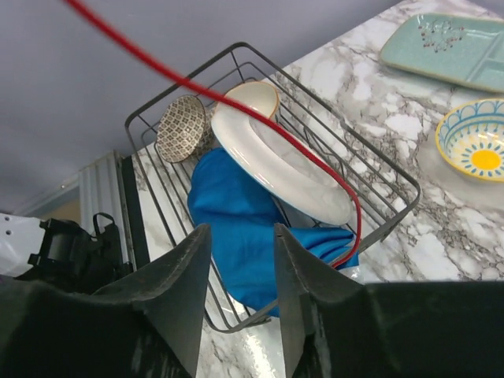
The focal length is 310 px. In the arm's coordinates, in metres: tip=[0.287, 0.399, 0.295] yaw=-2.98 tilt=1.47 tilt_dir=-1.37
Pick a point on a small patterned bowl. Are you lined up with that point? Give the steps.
Small patterned bowl: pixel (469, 134)
Going straight down, the gripper lands at: (320, 329)
Gap right in the image ~ 0.232 m
Gap up in the image ~ 0.223 m
Image right, in the arm's axes = (cos(yaw), sin(yaw)) = (cos(-2.98), sin(-2.98)) = (-0.987, -0.161)
Image up, in the arm's axes = (-sin(yaw), cos(yaw)) = (0.161, -0.987)
Move = gap right * image right + gap up * image up = 0.232 * (-0.987, -0.161) + 0.223 * (0.161, -0.987) = (-0.193, -0.257) m
Goal = tip + move = (0.287, 0.399) + (-0.193, -0.257) = (0.094, 0.142) m
Length of the move = sqrt((-0.193)**2 + (-0.257)**2) = 0.321 m
Lined up (within 0.02 m)? 0.321 >= 0.02, so no
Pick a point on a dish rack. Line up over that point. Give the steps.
Dish rack: pixel (387, 192)
Going straight down, the gripper lands at: (320, 329)
Gap right in the image ~ 0.115 m
Gap up in the image ~ 0.168 m
Image right, in the arm's axes = (cos(yaw), sin(yaw)) = (cos(-2.98), sin(-2.98)) = (-0.987, -0.161)
Image up, in the arm's axes = (-sin(yaw), cos(yaw)) = (0.161, -0.987)
Move = gap right * image right + gap up * image up = 0.115 * (-0.987, -0.161) + 0.168 * (0.161, -0.987) = (-0.086, -0.184) m
Goal = tip + move = (0.287, 0.399) + (-0.086, -0.184) = (0.201, 0.215) m
Length of the move = sqrt((-0.086)**2 + (-0.184)**2) = 0.203 m
Lined up before the move (within 0.02 m)? 0.203 >= 0.02, so no
